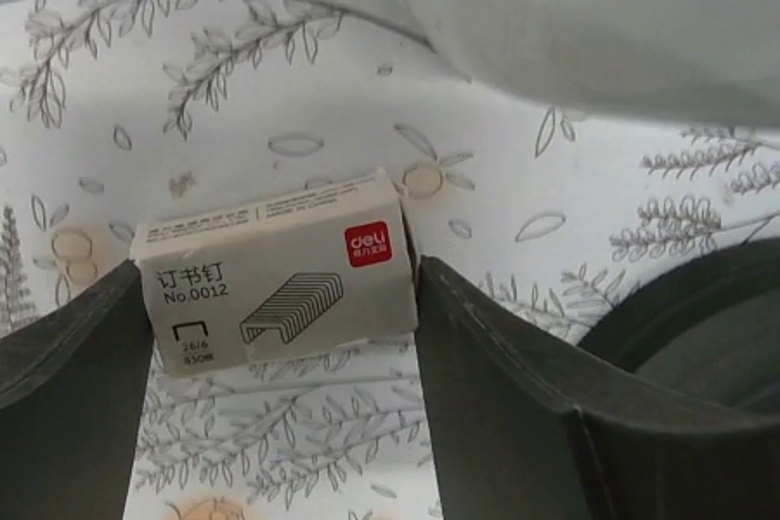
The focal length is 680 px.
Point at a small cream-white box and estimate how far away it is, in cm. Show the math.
Position in the image: (274, 269)
Endpoints: (260, 199), (298, 358)
Span in the image = √((298 − 260)² + (358 − 199)²) = 163 px
Real span ≈ 3.3 cm
Depth = focal length × real span / span in the image = 680 × 3.3 / 163 = 13.8 cm
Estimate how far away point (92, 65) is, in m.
0.14
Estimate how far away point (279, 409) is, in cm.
16.5
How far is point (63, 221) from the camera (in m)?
0.15
